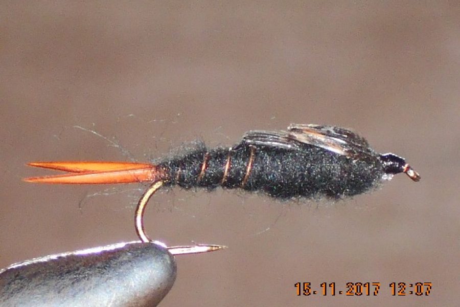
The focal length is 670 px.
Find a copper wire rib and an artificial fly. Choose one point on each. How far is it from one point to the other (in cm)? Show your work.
Copper wire rib: pixel (249, 167), depth ≈ 4.5 cm
Artificial fly: pixel (254, 167), depth ≈ 4.5 cm
Offset in the image plane ≈ 0.0 cm
Depth offset = 4.5 - 4.5 = 0.0 cm
Straight-line distance = sqrt(offset in the image plane^2 + depth offset^2) = sqrt(0.0^2 + 0.0^2) = 0.0 cm
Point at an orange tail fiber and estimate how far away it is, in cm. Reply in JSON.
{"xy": [98, 172], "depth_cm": 4.3}
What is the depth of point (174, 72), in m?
0.067
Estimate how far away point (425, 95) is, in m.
0.066
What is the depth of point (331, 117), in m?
0.065
